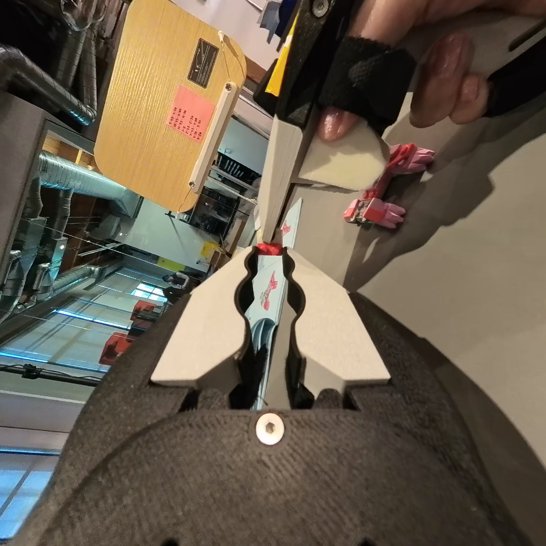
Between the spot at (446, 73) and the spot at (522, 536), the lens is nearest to the spot at (522, 536).
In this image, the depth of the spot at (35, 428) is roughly 256.3 centimeters.
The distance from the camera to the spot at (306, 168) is 11.5 centimeters.
